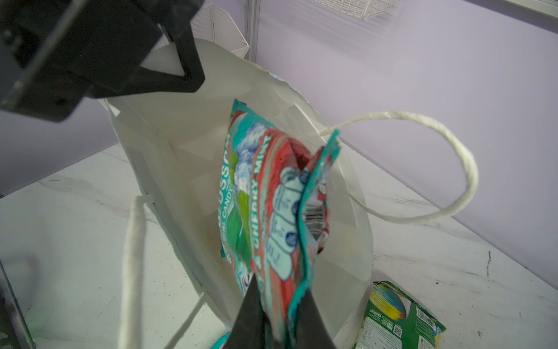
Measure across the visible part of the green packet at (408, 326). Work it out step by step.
Actual size ≈ 12.9 cm
Endpoints: (364, 313), (439, 336)
Apparent size = √((439 - 364)² + (336 - 313)²) = 78 px
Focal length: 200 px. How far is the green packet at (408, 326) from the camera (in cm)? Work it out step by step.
Distance = focal length · actual size / apparent size = 200 · 12.9 / 78 = 33.1 cm
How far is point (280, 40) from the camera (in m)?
0.621
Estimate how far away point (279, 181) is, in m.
0.071
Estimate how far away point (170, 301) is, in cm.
32.2
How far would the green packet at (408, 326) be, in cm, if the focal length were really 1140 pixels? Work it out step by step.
Distance = focal length · actual size / apparent size = 1140 · 12.9 / 78 = 188.5 cm
